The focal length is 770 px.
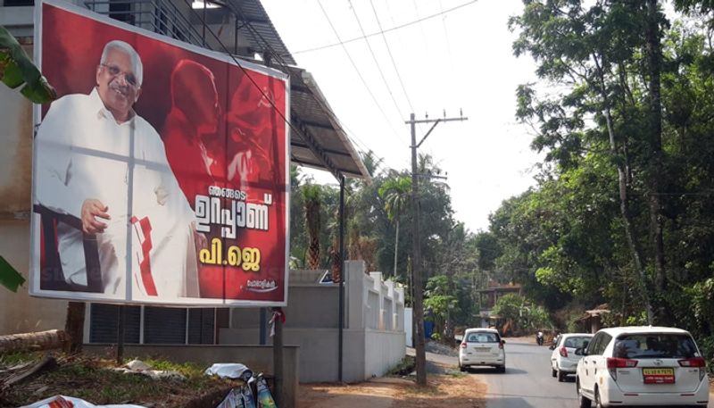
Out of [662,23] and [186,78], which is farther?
[662,23]

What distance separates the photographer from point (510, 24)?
29953mm

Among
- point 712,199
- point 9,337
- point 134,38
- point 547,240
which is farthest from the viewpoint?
point 547,240

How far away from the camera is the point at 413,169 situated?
76.8 feet

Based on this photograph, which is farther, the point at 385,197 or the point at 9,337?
the point at 385,197

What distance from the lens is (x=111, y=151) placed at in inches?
443

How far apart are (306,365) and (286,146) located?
8.20 m

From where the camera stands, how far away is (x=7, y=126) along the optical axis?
15.6 m

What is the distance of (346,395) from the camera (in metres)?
17.3

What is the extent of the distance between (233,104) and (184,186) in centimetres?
184

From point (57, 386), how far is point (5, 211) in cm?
755

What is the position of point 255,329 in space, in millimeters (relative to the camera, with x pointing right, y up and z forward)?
(-2754, -3422, 20828)

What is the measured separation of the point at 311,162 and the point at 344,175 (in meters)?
1.11

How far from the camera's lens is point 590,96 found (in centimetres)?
3131

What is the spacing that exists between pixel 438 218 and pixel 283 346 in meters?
52.1

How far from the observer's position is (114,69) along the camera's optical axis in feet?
37.7

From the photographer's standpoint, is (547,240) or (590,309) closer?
(547,240)

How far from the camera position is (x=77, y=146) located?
10.8 meters

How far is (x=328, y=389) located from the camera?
60.6 feet

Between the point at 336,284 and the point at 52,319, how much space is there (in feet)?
26.8

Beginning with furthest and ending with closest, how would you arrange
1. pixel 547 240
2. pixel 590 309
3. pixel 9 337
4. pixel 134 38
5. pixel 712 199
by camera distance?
pixel 590 309
pixel 547 240
pixel 712 199
pixel 134 38
pixel 9 337

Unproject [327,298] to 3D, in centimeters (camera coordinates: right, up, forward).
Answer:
(-82, -258, 2092)

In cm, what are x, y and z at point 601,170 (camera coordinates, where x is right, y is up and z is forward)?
(1016, 141, 3188)
